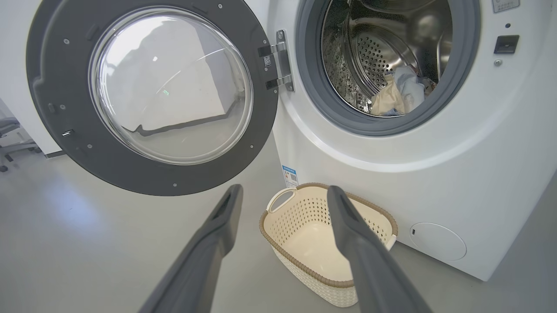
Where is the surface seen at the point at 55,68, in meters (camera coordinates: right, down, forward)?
(-0.332, -0.130, 0.304)

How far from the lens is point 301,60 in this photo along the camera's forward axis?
0.466 meters

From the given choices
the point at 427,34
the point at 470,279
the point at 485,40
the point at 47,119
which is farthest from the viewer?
the point at 427,34

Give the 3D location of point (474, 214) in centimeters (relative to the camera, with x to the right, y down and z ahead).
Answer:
(32.5, 9.8, 34.2)

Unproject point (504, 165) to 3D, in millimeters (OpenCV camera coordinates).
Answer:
(314, 14, 282)

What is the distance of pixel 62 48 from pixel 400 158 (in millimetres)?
588

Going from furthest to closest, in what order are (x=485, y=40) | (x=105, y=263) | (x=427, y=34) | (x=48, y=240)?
(x=48, y=240) → (x=105, y=263) → (x=427, y=34) → (x=485, y=40)

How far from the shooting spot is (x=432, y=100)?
32.5 cm

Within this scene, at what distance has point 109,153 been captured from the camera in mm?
374

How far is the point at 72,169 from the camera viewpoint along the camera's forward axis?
137.2cm

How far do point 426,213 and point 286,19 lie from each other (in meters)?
0.474

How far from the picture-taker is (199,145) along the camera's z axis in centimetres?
45.3

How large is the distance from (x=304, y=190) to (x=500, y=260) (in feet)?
1.307

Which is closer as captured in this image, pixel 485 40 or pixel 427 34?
pixel 485 40

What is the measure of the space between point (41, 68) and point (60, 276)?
2.178 feet

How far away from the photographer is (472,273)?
394mm

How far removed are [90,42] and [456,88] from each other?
546 millimetres

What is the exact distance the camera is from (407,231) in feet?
1.510

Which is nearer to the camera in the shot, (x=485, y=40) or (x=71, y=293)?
(x=485, y=40)

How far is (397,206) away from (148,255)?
0.696m

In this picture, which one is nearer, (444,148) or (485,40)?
(485,40)

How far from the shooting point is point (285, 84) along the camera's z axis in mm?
525

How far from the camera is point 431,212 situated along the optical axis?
1.309 ft
